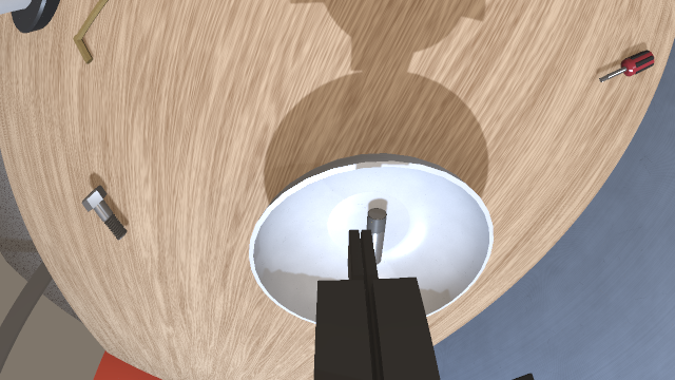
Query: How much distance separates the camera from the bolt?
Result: About 19 cm.
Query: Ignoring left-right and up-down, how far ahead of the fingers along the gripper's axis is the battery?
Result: About 6 cm.
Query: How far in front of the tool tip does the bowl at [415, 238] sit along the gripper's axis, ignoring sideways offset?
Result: About 8 cm.
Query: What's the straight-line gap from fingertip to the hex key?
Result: About 25 cm.
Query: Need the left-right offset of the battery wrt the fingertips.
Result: Right 2 cm.
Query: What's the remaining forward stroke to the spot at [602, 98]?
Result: About 8 cm.
